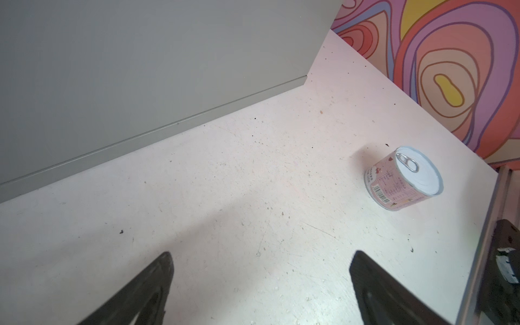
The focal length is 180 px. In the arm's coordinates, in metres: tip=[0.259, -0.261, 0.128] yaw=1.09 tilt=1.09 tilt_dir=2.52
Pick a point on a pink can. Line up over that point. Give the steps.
Pink can: pixel (403, 179)
Spot straight below the gripper: (230, 280)
Error right in the picture: about 0.212 m
Error up in the picture: about 0.103 m
Picture right, in the arm's axes = (cos(yaw), sin(yaw)) = (cos(1.09), sin(1.09)) = (0.462, 0.887)
Picture up, in the arm's axes = (-sin(yaw), cos(yaw)) = (-0.887, 0.462)
Move = error right * picture right + error up * picture up = 0.212 * (0.462, 0.887) + 0.103 * (-0.887, 0.462) = (0.007, 0.236) m
New position = tip + move = (0.259, -0.261) + (0.007, 0.236) = (0.266, -0.025) m
Length of the move = sqrt(0.007^2 + 0.236^2) = 0.236 m
Lined up before the move (within 0.02 m)? 0.236 >= 0.02, so no
